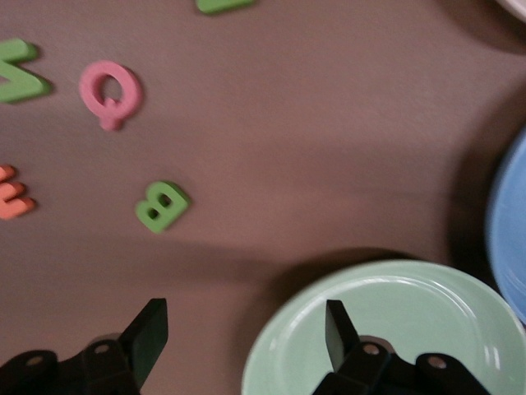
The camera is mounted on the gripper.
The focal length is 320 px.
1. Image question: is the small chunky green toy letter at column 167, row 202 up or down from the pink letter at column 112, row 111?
down
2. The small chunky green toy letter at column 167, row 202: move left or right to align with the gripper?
right
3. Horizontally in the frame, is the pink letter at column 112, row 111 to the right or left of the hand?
left
